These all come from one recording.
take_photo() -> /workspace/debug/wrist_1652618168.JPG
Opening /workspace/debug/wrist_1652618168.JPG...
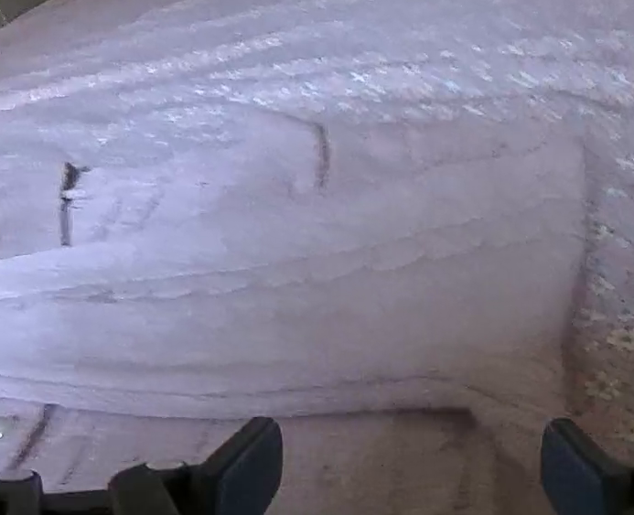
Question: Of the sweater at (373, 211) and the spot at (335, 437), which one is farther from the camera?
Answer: sweater at (373, 211)

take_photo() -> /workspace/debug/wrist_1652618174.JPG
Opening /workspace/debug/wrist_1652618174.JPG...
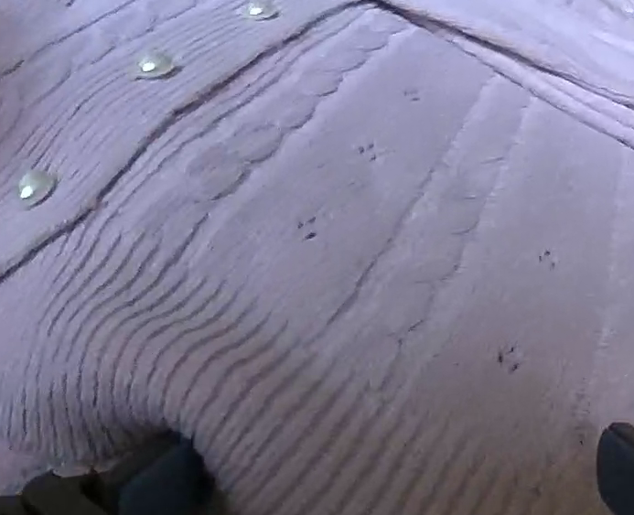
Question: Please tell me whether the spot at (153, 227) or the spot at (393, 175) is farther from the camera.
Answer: spot at (393, 175)

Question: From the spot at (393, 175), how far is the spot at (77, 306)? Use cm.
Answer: 12.1

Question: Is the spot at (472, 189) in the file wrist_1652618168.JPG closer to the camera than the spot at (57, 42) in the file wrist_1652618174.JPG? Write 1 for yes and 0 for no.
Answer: 0

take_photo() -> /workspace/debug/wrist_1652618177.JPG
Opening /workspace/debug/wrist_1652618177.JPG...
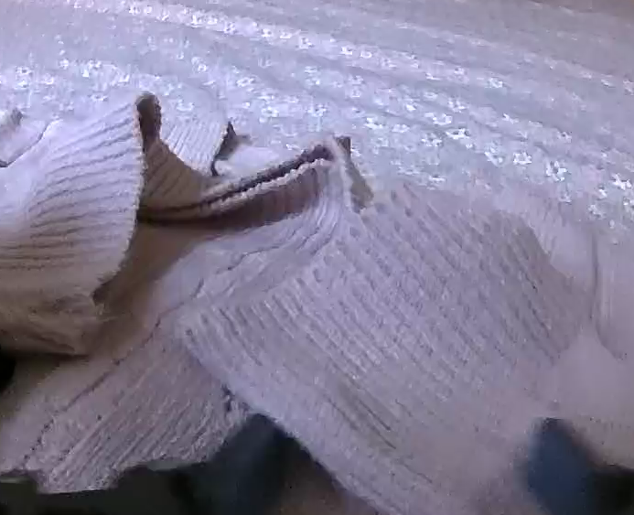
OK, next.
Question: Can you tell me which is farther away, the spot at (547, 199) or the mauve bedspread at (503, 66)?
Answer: mauve bedspread at (503, 66)

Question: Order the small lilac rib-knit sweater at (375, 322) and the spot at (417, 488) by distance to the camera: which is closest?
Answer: spot at (417, 488)

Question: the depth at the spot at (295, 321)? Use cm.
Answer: 16.9

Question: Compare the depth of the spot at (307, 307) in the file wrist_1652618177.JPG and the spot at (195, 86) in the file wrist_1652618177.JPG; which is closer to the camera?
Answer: spot at (307, 307) in the file wrist_1652618177.JPG

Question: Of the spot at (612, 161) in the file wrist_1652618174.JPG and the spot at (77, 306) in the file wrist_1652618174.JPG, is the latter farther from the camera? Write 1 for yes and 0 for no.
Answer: 0

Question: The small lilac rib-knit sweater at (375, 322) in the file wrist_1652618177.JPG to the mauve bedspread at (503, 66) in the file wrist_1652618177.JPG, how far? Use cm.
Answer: 44.8

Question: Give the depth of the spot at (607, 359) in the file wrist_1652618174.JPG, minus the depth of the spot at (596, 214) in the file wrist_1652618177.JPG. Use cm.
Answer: -12.2

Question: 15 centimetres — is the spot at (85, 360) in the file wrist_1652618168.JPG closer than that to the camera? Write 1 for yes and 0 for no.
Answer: 0

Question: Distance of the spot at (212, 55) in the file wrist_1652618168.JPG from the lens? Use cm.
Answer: 62.4

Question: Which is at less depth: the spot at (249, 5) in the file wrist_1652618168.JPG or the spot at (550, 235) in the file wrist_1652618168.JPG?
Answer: spot at (550, 235) in the file wrist_1652618168.JPG

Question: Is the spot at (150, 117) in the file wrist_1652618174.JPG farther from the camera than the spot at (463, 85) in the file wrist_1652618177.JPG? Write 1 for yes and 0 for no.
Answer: 0

